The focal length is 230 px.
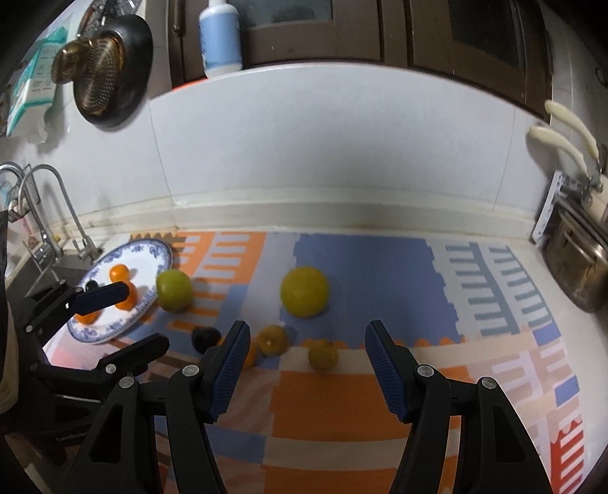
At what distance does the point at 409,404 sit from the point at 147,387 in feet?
0.310

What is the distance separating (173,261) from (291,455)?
0.300 metres

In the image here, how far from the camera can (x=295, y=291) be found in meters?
0.213

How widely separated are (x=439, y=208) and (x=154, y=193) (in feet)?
1.645

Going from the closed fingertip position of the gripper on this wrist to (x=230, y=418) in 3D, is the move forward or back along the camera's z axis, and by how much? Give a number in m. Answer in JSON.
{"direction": "forward", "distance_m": 0.024}

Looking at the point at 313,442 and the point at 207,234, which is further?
the point at 207,234

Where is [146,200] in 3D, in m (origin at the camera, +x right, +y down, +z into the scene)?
(-0.315, -0.120, 0.371)

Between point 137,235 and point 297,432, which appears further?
point 137,235

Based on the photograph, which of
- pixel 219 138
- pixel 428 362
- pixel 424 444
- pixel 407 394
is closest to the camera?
pixel 424 444

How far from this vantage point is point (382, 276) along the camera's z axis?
27.5 centimetres

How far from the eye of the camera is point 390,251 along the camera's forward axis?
307 millimetres

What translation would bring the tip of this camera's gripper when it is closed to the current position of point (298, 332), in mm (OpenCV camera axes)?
(-9, 32, 92)

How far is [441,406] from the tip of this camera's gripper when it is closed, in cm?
8.6

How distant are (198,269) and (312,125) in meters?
0.250

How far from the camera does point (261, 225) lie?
370 millimetres

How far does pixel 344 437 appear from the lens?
141 millimetres

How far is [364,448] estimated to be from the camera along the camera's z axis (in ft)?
0.431

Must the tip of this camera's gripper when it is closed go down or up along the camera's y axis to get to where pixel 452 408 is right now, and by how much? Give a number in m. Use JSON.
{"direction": "down", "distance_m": 0.016}

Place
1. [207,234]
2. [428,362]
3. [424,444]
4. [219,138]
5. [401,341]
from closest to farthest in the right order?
[424,444] → [428,362] → [401,341] → [219,138] → [207,234]

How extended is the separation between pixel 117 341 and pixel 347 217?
366 millimetres

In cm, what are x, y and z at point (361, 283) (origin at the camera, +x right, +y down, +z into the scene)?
(6.3, 2.6, 26.7)

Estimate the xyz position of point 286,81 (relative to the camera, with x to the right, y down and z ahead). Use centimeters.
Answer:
(-2.7, -23.4, 23.9)

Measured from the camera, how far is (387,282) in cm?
26.5

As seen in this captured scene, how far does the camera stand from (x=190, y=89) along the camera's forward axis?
240 mm

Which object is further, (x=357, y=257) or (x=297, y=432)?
(x=357, y=257)

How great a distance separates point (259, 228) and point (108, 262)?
0.292 m

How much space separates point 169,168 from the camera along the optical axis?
328 mm
